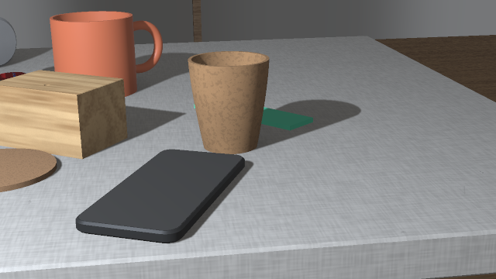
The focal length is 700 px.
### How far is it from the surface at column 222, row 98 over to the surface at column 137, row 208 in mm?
Approximately 135 mm.

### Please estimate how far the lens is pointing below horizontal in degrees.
Approximately 18 degrees.

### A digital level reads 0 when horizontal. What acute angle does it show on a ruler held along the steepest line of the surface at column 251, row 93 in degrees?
Approximately 83 degrees.

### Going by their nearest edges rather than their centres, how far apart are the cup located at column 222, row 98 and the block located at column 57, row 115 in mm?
Approximately 62 mm.

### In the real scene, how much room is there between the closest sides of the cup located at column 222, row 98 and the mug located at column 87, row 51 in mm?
Approximately 172 mm.

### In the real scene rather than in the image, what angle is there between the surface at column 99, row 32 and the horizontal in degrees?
Approximately 90 degrees.

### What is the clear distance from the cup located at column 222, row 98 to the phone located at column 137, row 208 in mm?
Approximately 18 mm.

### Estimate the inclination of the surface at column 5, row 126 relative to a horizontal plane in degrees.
Approximately 90 degrees.

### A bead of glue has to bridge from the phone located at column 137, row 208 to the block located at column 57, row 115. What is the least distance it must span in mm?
Approximately 59 mm.

